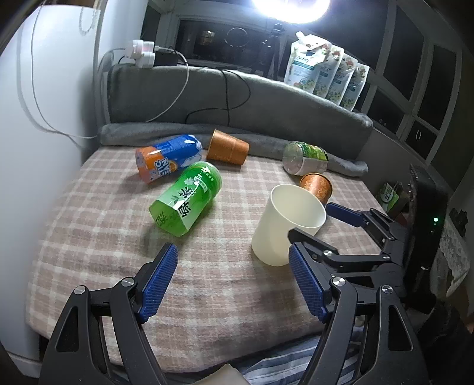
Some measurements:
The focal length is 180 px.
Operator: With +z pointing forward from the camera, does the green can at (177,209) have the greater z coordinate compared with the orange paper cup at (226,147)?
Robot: no
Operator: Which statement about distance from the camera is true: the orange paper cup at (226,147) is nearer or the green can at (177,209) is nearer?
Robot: the green can is nearer
